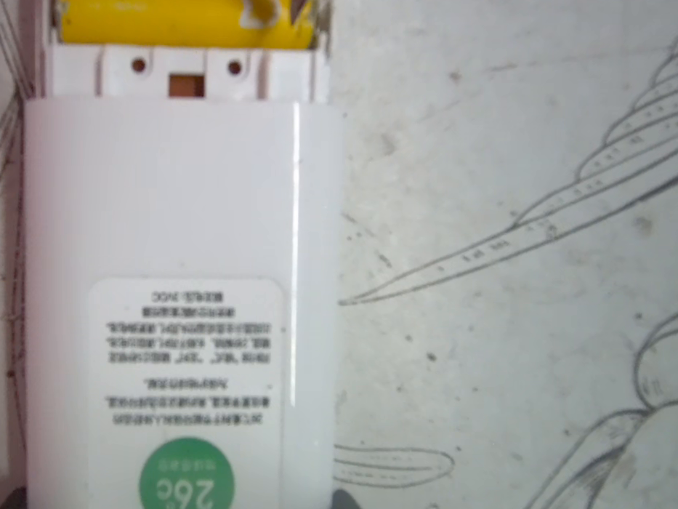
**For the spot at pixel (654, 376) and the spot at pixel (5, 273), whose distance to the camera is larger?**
The spot at pixel (654, 376).

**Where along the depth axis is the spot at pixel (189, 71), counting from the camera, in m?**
0.076 m.

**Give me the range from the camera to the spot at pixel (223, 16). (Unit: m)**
0.078 m.

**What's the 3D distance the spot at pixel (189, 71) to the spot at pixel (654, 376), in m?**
0.111 m.

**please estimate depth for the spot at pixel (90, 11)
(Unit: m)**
0.070 m.

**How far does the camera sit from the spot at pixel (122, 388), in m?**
0.072 m.

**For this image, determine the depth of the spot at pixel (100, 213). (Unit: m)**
0.069 m.

